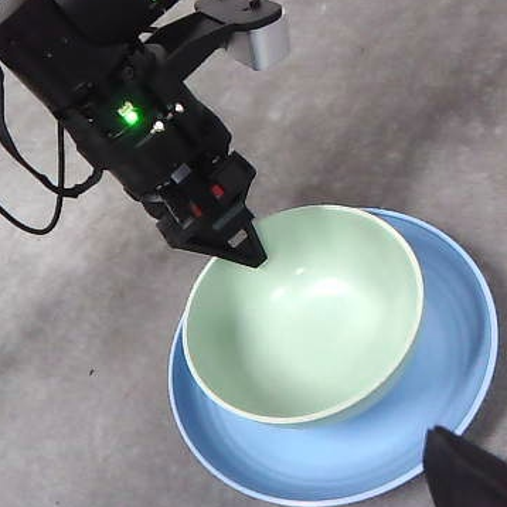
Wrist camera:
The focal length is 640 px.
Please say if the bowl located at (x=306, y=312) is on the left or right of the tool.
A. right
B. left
A
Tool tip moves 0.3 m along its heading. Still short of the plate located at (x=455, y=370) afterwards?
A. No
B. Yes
A
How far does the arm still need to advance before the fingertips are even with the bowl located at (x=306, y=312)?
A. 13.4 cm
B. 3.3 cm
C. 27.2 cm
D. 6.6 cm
C
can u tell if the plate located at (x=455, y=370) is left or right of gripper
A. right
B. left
A
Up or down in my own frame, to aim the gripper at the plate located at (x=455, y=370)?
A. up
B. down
B
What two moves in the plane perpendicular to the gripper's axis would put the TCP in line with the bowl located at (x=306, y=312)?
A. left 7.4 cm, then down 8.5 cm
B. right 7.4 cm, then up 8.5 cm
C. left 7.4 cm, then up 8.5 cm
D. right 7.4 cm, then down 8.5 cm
D
